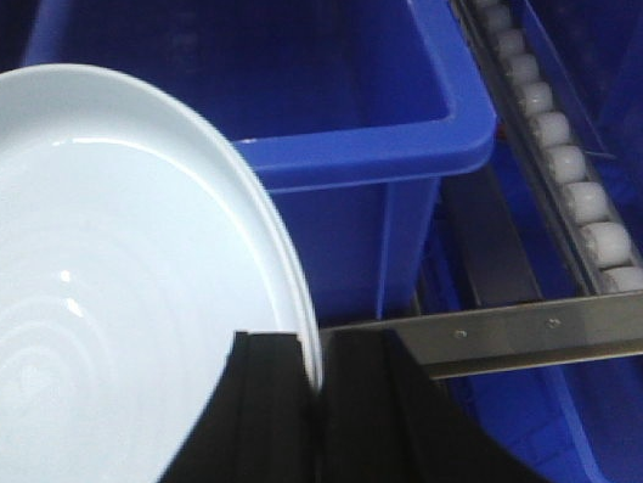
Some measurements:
I need to know which is nearer the camera, the roller track at (554, 147) or the steel shelf rail at (531, 329). Answer: the steel shelf rail
How far does the camera sit from the spot at pixel (131, 89)? Answer: roughly 14.3 cm
Which is farther away in this picture, the plates at (82, 304) or the blue bin at (288, 73)? Answer: the blue bin
Need the closer of the spot at pixel (536, 350) and the spot at pixel (136, 41) to the camera. Answer: the spot at pixel (536, 350)
Work out how far the spot at pixel (427, 29) is from the camera's viewpoint. Answer: roughly 26.6 cm
